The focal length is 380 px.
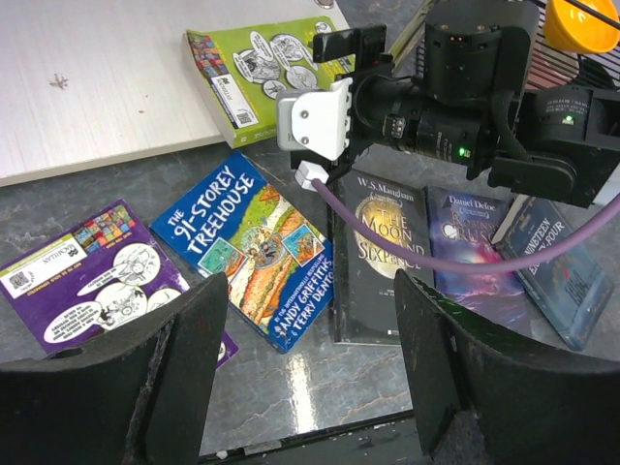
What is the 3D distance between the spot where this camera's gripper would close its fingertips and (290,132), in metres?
0.168

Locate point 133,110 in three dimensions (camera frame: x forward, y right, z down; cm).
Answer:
(38.6, -18.7, -12.6)

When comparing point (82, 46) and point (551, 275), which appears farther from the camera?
point (551, 275)

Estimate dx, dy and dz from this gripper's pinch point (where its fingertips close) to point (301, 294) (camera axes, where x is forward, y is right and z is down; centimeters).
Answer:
(27.3, -1.4, 4.8)

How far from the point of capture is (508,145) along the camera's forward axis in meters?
0.259

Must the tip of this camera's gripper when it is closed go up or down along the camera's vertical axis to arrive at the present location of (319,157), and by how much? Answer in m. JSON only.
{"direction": "up", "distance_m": 0.079}

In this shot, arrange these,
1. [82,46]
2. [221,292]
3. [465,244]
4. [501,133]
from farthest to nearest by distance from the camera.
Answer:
[465,244]
[82,46]
[501,133]
[221,292]

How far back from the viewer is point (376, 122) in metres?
0.323

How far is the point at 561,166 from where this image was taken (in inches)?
9.84

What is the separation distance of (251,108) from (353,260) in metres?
0.202

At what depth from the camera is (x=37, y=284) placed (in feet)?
1.129

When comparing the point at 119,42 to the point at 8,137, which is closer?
the point at 8,137

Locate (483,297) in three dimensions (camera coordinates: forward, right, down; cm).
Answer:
(51.3, 22.8, 8.7)

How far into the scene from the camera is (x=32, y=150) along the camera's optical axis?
341 millimetres

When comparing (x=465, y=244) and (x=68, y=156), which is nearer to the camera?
(x=68, y=156)

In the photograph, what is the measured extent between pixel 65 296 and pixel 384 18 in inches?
25.61

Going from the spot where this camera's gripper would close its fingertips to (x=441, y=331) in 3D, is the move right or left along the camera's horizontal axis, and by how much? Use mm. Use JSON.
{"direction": "right", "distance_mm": 33}

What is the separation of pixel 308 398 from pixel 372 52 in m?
0.357

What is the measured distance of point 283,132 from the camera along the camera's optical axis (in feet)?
0.939

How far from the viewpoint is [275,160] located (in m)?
0.497

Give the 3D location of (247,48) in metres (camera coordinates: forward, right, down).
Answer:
(0.428, -0.077, -0.210)

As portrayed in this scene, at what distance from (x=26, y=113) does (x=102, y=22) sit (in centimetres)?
13.6

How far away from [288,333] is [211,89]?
26.9cm

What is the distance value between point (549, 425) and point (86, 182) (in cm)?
46.1

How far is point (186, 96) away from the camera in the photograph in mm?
412

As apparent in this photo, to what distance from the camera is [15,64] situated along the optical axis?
0.361 metres

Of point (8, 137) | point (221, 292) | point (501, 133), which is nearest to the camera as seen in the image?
point (221, 292)
